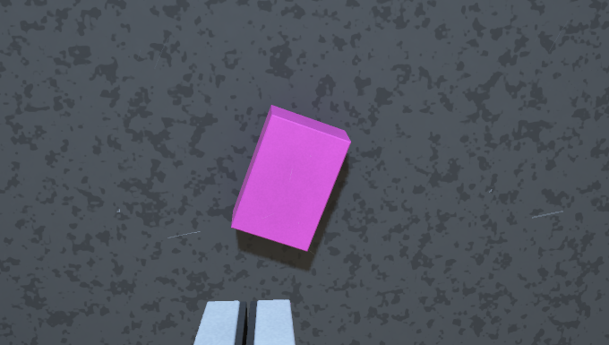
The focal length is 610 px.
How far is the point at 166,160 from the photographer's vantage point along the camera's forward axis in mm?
269

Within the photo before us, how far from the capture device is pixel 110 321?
0.953 ft

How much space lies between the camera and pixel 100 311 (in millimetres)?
289

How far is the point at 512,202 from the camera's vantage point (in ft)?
0.938

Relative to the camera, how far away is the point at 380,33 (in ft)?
0.848

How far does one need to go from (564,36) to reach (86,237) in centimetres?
23.0

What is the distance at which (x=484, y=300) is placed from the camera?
300 millimetres

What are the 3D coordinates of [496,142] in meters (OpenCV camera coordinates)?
(0.087, -0.013, 0.277)

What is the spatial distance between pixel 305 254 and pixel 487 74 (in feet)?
0.379

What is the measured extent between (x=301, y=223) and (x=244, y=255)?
0.134ft

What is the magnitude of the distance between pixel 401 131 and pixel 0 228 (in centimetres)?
18.5

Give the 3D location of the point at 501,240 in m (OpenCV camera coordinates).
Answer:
(0.094, 0.032, 0.291)

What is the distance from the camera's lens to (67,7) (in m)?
0.247

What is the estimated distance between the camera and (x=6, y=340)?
0.951ft

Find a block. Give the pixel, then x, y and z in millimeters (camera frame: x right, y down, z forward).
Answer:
(289, 178), at (-6, 3, 253)
